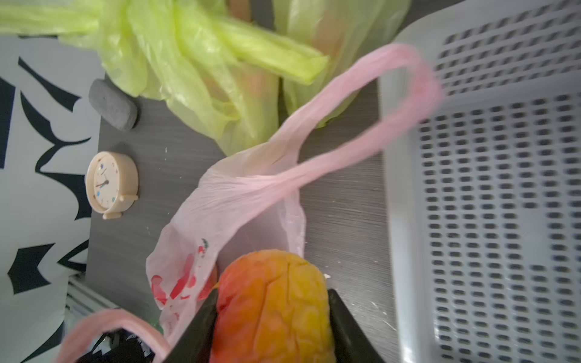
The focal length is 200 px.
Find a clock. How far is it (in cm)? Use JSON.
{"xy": [112, 179], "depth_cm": 43.1}
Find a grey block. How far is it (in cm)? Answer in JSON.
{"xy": [116, 107], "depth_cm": 42.9}
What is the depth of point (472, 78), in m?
0.19
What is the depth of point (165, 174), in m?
0.41
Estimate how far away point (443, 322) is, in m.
0.22
